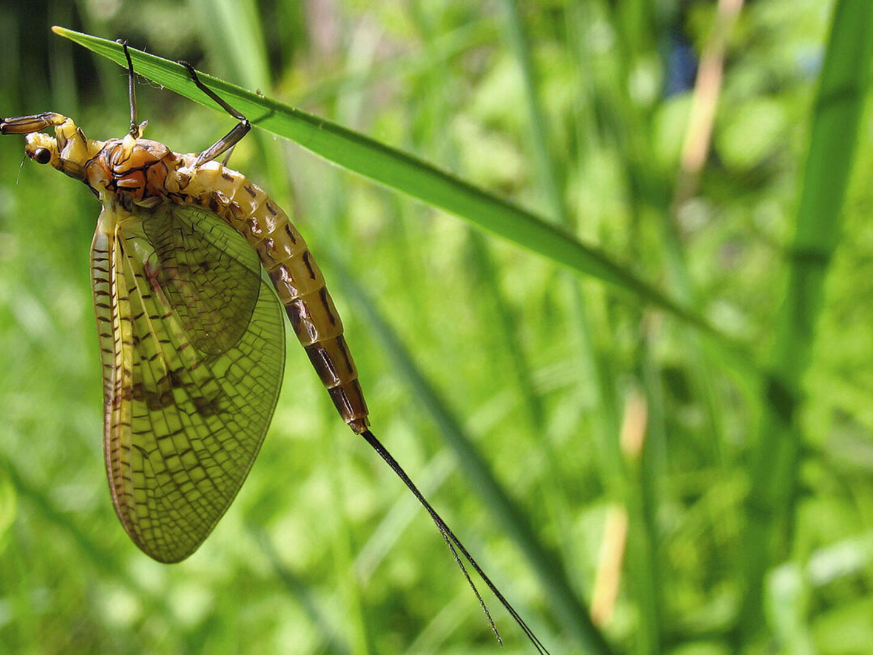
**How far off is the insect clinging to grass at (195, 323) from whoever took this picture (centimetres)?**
4.9

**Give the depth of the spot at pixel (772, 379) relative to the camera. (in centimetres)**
3.9

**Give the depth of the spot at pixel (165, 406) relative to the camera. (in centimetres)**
4.9

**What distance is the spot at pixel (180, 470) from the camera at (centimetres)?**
4.8

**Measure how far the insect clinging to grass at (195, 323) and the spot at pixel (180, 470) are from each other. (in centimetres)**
0.7

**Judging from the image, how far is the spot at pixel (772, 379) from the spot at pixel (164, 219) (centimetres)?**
2.9

